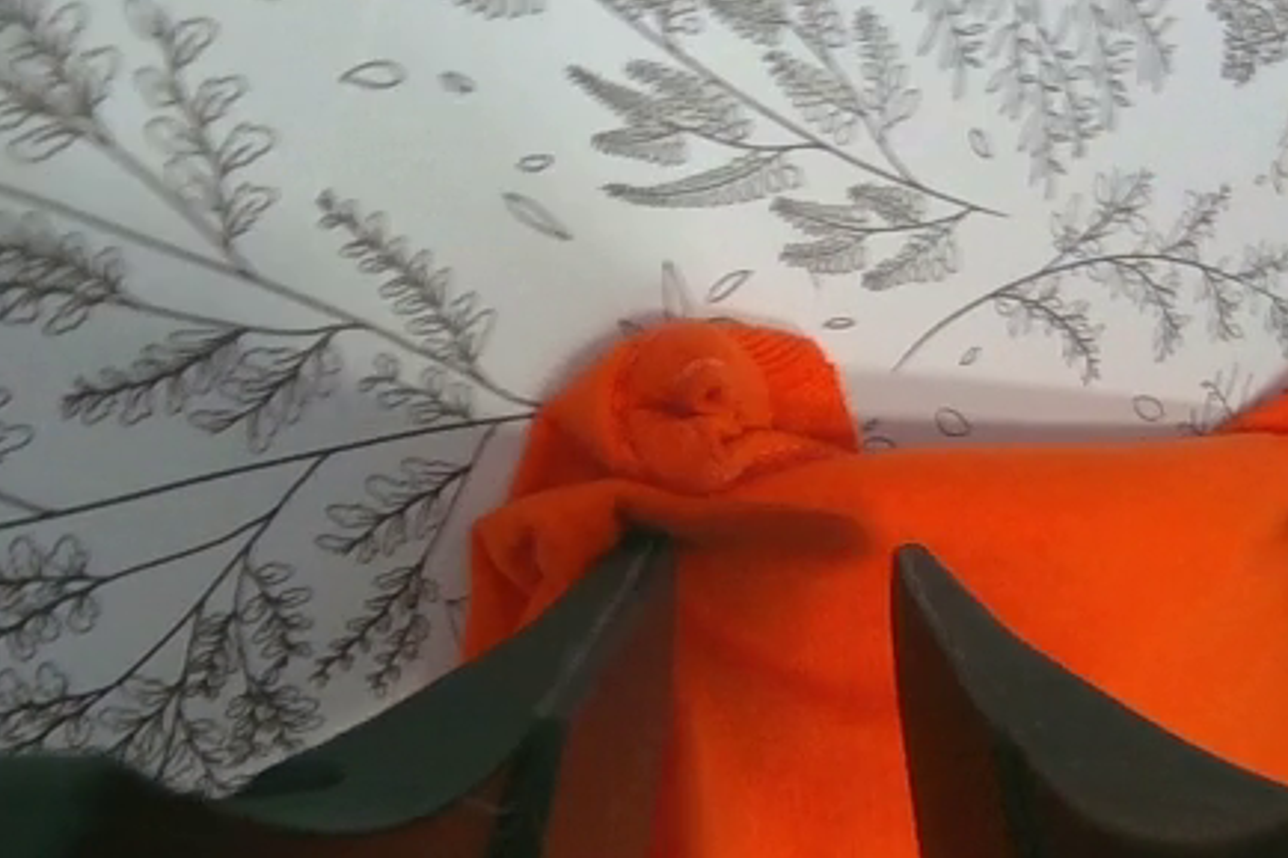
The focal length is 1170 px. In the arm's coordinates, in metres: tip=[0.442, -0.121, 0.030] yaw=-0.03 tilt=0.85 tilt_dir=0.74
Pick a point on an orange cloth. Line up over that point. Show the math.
Orange cloth: at (1102, 595)
Spot straight below the gripper: (770, 564)
Error right in the image ~ 0.072 m
Error up in the image ~ -0.028 m
Image right, in the arm's axes = (cos(yaw), sin(yaw)) = (cos(-0.03), sin(-0.03)) = (1.000, -0.030)
Image up, in the arm's axes = (-sin(yaw), cos(yaw)) = (0.030, 1.000)
Move = error right * image right + error up * image up = 0.072 * (1.000, -0.030) + (-0.028) * (0.030, 1.000) = (0.071, -0.030) m
Goal = tip + move = (0.442, -0.121) + (0.071, -0.030) = (0.513, -0.151) m
Length of the move = sqrt(0.071**2 + (-0.030)**2) = 0.077 m
Lined up before moving (within 0.02 m)? 0.077 >= 0.02, so no
